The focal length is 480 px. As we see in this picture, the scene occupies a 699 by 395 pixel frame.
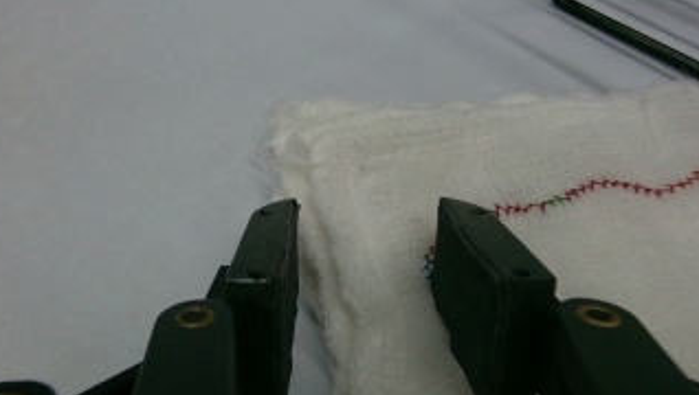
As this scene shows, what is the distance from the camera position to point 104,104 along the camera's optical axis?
0.471ft

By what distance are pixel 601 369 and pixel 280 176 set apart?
0.079 m

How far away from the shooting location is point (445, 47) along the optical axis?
0.529 feet

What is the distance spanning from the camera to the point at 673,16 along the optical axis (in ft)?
0.567

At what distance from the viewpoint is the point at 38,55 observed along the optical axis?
0.500 feet

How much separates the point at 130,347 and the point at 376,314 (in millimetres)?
60

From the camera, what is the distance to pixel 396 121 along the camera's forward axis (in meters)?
0.128

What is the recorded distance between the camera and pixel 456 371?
88 mm

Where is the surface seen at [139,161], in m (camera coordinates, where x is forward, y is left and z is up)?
(0.134, 0.060, 0.010)

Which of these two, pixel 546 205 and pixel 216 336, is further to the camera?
pixel 546 205

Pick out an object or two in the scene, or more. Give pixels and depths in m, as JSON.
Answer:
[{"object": "cloth", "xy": [587, 150], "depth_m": 0.126}]

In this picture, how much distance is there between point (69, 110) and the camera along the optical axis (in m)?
0.142

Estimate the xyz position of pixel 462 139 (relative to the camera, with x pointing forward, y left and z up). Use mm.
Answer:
(126, -29, 15)

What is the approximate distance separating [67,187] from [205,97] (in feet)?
0.156

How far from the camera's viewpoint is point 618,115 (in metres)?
0.135

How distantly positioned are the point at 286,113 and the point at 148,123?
42mm

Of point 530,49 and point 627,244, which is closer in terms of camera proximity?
point 627,244

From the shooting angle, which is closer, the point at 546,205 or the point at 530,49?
the point at 546,205
